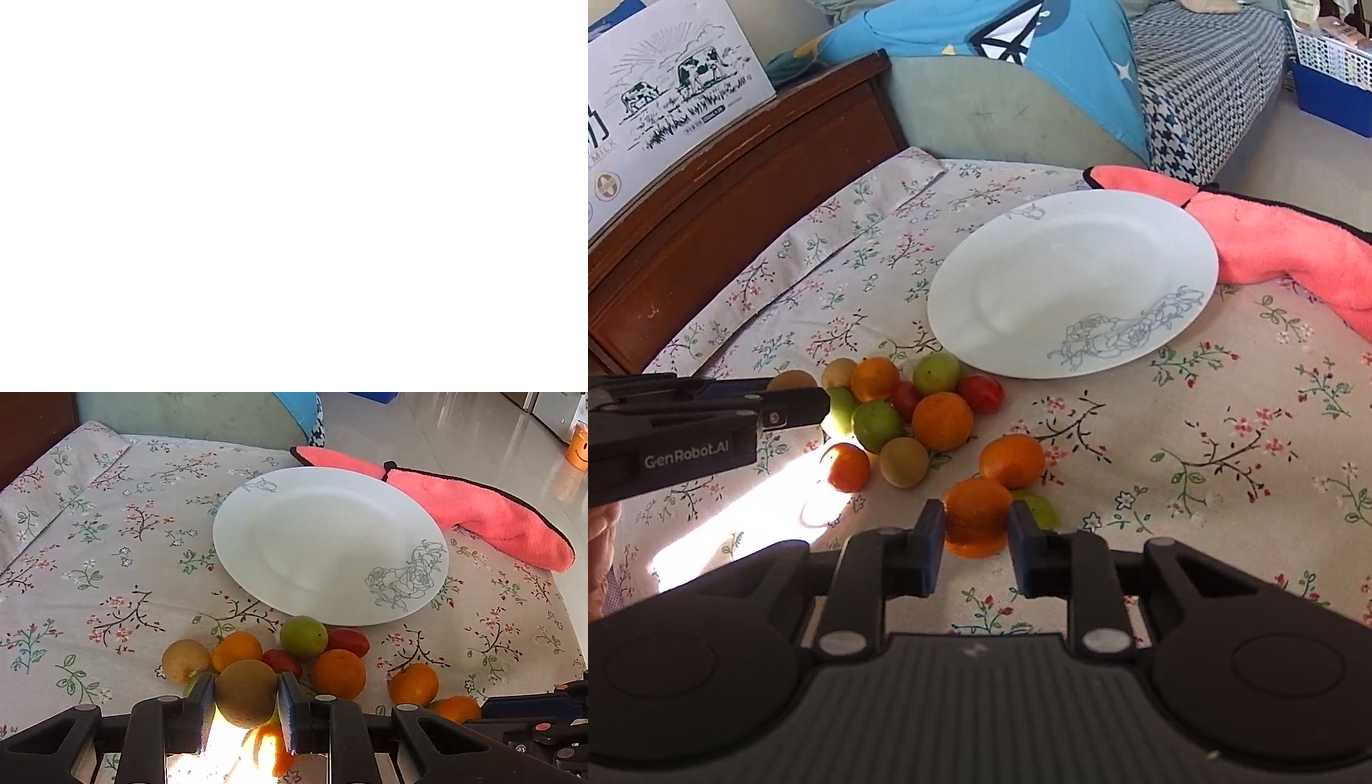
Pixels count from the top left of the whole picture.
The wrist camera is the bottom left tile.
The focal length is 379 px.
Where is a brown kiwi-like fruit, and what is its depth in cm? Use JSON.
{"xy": [245, 693], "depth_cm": 14.2}
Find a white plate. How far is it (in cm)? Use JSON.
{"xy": [330, 544], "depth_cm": 32.2}
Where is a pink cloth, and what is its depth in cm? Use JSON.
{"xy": [477, 506], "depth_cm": 33.0}
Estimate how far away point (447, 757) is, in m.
0.07
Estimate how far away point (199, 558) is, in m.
0.31
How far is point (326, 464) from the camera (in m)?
0.39
